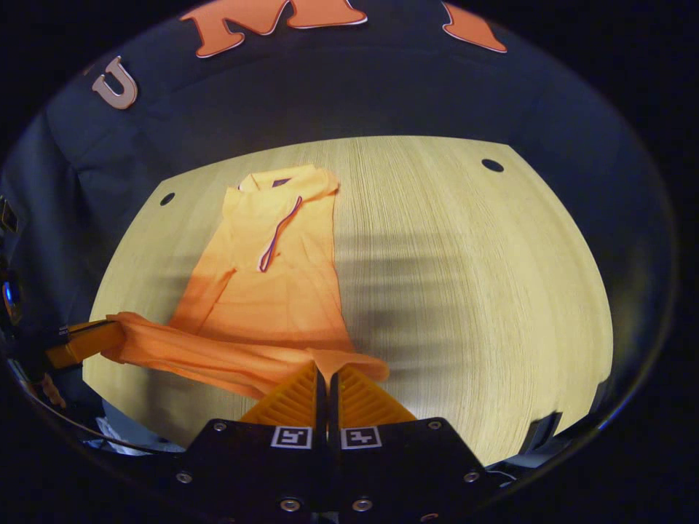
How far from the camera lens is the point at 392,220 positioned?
0.36 m

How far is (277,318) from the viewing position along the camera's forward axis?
275 millimetres

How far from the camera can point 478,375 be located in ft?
0.70

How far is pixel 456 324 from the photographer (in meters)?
0.26

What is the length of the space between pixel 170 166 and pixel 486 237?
2.911ft

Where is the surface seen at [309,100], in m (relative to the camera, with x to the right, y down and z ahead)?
(-0.079, -0.431, 0.418)

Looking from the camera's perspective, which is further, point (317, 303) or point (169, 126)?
point (169, 126)

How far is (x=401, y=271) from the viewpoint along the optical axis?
0.996ft

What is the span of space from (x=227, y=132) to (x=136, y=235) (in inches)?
16.42

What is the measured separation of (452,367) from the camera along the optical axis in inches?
8.93

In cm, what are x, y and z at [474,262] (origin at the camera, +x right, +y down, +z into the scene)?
(17.8, -0.1, 29.9)

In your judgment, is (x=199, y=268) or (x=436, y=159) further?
(x=436, y=159)

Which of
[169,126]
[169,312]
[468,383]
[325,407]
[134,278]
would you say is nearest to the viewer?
[325,407]

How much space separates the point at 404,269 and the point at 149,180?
0.91 m

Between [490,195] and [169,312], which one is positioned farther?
[490,195]

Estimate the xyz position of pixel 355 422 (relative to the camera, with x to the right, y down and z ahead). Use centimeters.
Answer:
(0.5, 7.7, 7.8)

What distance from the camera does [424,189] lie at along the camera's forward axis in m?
0.39

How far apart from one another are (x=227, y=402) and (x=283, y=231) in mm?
295

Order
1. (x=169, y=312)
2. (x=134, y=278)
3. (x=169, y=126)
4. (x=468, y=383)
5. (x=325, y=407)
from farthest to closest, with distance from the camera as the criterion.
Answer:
(x=169, y=126), (x=134, y=278), (x=169, y=312), (x=468, y=383), (x=325, y=407)

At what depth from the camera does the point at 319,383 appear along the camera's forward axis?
112 mm

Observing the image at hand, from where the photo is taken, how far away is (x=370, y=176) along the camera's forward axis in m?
0.43

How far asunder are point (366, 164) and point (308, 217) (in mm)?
208

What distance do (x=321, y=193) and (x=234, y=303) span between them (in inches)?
9.70
